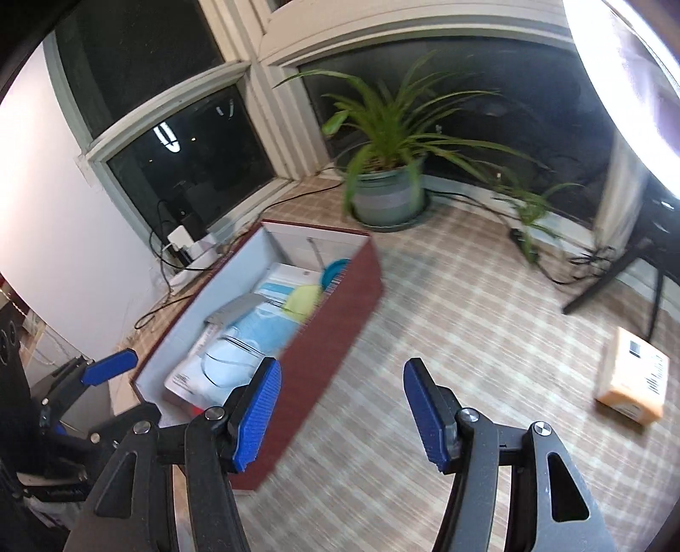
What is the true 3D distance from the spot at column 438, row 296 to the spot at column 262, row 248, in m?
0.267 m
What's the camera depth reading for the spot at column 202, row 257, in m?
0.495 m
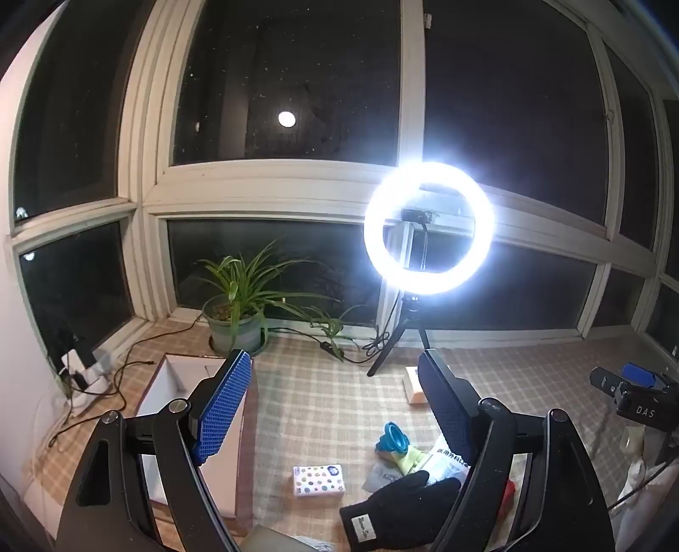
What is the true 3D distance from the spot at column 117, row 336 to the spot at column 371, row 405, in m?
0.706 m
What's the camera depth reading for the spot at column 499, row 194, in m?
0.566 m
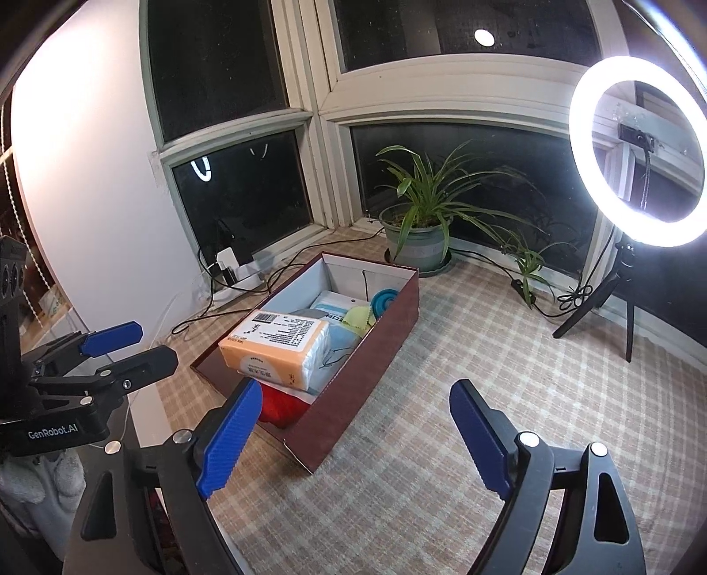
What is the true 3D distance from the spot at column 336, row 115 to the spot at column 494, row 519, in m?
0.840 m
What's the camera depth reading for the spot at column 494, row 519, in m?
0.198 m
